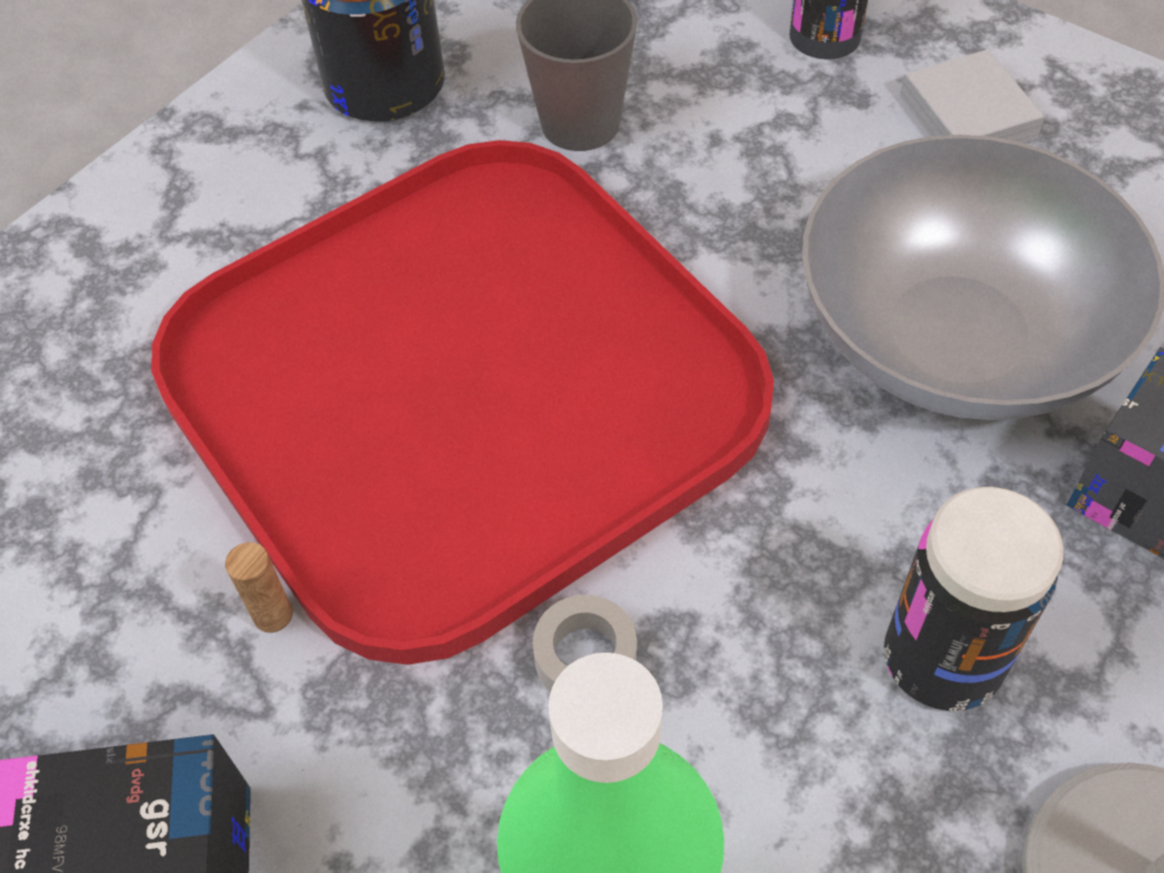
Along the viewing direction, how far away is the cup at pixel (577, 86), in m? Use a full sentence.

The cup at pixel (577, 86) has a depth from the camera of 0.834m.

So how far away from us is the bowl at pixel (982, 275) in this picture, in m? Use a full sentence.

The estimated depth of the bowl at pixel (982, 275) from the camera is 0.815m.

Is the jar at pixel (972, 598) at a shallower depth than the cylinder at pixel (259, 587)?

yes

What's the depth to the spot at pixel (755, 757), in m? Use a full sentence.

The camera is separated from the spot at pixel (755, 757) by 0.656m.

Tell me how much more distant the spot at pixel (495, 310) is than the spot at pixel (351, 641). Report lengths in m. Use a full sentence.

Along the viewing axis, the spot at pixel (495, 310) lies beyond the spot at pixel (351, 641) by 0.133m.

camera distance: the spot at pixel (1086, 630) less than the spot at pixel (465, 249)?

yes

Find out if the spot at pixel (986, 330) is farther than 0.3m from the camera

yes

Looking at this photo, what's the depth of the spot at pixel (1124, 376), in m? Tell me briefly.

The depth at the spot at pixel (1124, 376) is 0.776m.

